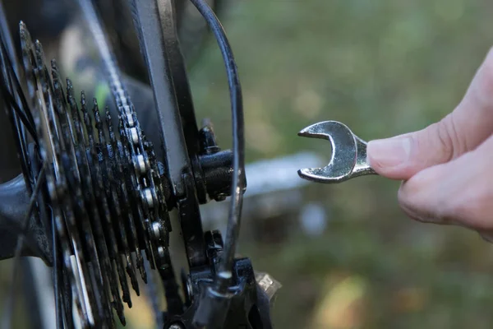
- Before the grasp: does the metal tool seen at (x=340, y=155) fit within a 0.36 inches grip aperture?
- no
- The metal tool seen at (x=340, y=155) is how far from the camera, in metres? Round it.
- approximately 0.27 metres
